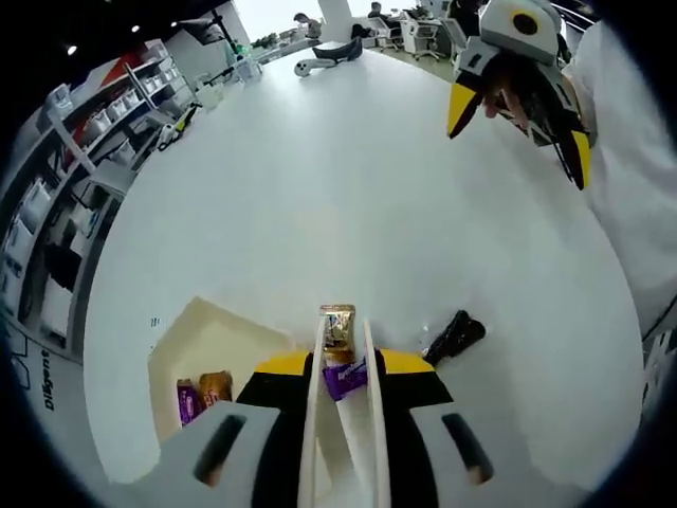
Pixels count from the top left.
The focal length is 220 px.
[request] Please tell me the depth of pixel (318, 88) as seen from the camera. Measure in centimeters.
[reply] That's 42.8 cm.
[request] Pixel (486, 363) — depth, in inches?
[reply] Depth: 4.8 in.
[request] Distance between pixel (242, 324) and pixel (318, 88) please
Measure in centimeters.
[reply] Close to 52.7 cm.
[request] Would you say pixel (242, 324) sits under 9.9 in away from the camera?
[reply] Yes
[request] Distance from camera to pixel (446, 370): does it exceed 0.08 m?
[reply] Yes
